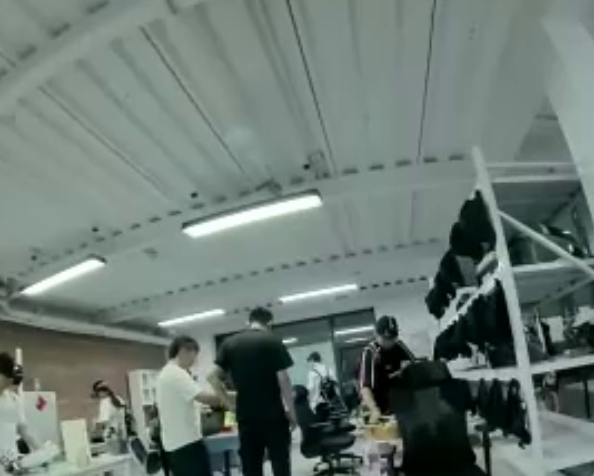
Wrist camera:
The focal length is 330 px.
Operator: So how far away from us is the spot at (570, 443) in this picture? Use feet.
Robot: approximately 3.1 feet
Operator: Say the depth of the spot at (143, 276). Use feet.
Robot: approximately 14.9 feet
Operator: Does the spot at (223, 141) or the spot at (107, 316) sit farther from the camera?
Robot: the spot at (107, 316)
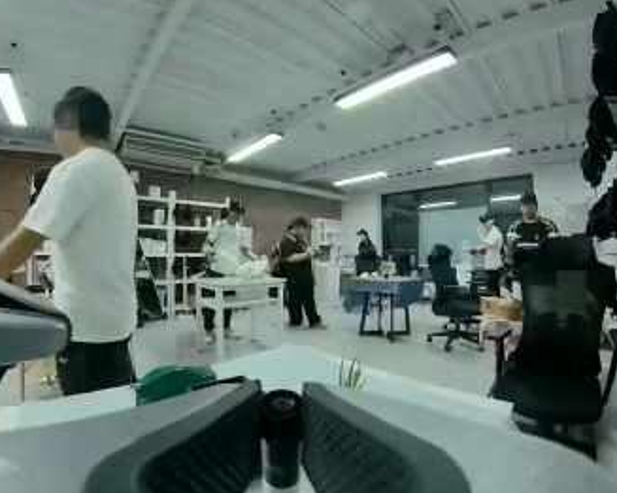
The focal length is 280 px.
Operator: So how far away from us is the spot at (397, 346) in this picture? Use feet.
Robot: approximately 10.0 feet
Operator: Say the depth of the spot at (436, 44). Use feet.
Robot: approximately 6.9 feet
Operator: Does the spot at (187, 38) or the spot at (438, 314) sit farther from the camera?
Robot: the spot at (438, 314)
